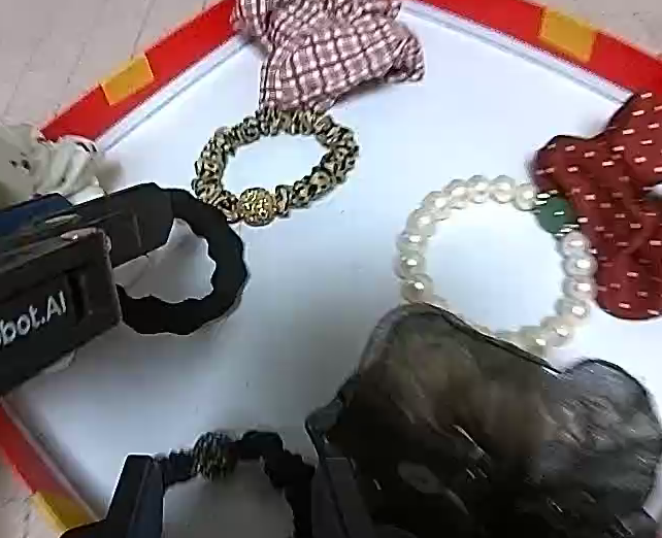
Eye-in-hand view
Query: The surface at 401,34 from the surface at 560,289, distance?
A) 0.169 meters
B) 0.056 meters
C) 0.117 meters
D) 0.081 meters
Result: C
Query: The surface at 349,519 from the surface at 251,443, distance?
A) 0.078 meters
B) 0.119 meters
Result: A
Query: The surface at 334,234 from the surface at 530,515, distance?
A) 0.120 meters
B) 0.039 meters
C) 0.069 meters
D) 0.023 meters
Result: A
Query: Report the depth value at the surface at 560,289.
A) 0.342 meters
B) 0.198 meters
C) 0.591 meters
Result: B
Query: Out of the surface at 349,519 and the surface at 530,515, which is closer in?
A) the surface at 349,519
B) the surface at 530,515
Result: A
Query: Please report the distance between the lens and the surface at 401,34.
A) 0.241 meters
B) 0.429 meters
C) 0.136 meters
D) 0.076 meters
Result: A
